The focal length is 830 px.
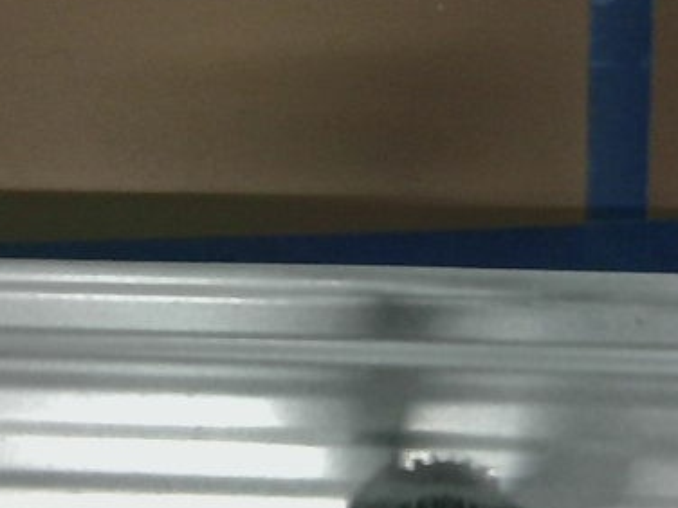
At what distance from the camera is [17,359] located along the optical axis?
0.502 feet

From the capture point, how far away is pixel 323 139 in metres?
0.141

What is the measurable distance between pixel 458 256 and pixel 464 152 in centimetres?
1.8

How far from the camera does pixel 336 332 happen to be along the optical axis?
0.145m

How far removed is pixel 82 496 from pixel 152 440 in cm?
1.8

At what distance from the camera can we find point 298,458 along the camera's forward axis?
0.151m

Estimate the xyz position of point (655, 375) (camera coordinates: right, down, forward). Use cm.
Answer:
(5.5, 2.1, 14.1)

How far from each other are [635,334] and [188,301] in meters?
0.077

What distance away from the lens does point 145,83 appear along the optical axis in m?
0.143

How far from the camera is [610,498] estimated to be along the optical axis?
0.146 metres

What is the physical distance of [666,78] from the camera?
13.3 centimetres

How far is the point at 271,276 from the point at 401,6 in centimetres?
5.0

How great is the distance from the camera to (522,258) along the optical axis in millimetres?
141

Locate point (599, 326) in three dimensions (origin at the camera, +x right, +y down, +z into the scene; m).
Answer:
(0.044, 0.012, 0.140)

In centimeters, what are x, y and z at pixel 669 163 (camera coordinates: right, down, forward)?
(5.5, -1.5, 13.5)

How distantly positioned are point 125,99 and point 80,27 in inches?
0.54

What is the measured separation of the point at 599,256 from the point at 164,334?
0.077 metres

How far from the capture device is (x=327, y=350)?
146 mm
